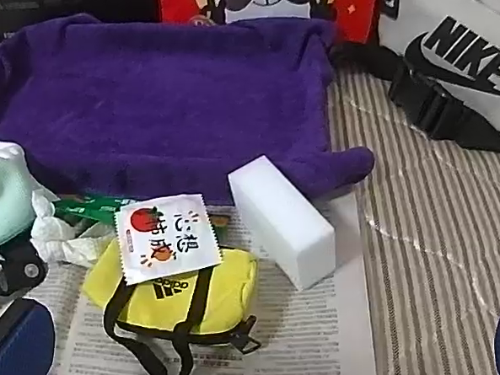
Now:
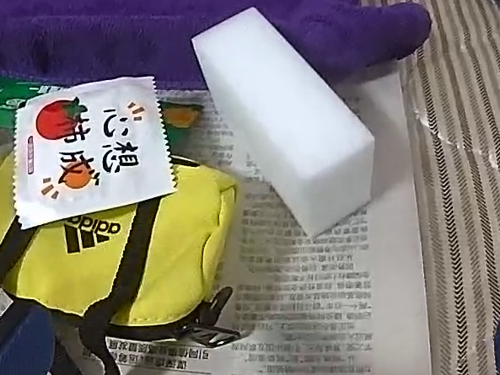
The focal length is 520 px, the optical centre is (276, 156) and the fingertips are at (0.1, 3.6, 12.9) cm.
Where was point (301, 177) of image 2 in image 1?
[294, 251]
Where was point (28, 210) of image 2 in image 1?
[132, 273]
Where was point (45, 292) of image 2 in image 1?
[146, 320]
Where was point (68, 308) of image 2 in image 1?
[162, 328]
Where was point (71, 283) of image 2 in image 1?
[161, 314]
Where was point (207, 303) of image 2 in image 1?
[244, 322]
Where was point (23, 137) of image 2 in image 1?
[123, 230]
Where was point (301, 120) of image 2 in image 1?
[293, 221]
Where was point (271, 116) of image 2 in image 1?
[275, 219]
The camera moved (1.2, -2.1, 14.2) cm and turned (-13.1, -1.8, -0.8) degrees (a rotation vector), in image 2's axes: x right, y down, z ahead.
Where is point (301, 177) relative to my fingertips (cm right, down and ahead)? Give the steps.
In image 1: (294, 251)
Lens distortion: small
With the camera's turn undone = (294, 251) rotated by (13.1, 1.8, 0.8) degrees = (310, 131)
Disparity in y = 131 - 177 = -46 px
Pixels from centre = 131 - 156 = -25 px
Depth = (focal length × move down - pixels from centre × move ahead) / disparity = (520 × (-2.1) - (-25) × 14.2) / (-46) = (-1092 - (-355)) / (-46) = -737 / (-46) = 16.0 cm
Right of the camera = (x - centre x) × depth / focal length = (301 - 276) × 16.0 / 520 = 0.8 cm
Down from the camera = (y - centre y) × depth / focal length = (177 - 156) × 16.0 / 520 = 0.6 cm
From the fingertips = (right, down, depth) - fingertips = (0.8, 0.6, 16.0) - (0.1, 3.6, 12.9) = (0.7, -3.0, 3.1) cm
Between the fingers? no
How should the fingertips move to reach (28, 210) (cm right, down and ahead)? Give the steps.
In image 1: (132, 273)
Lens distortion: too large to triangulate
Depth ≈ 17.8 cm
Right of the camera ≈ -9.3 cm
Down from the camera ≈ 2.0 cm
From the fingertips = (right, down, depth) - fingertips = (-9.3, 2.0, 17.8) - (0.1, 3.6, 12.9) = (-9.4, -1.6, 4.9) cm
Between the fingers? no
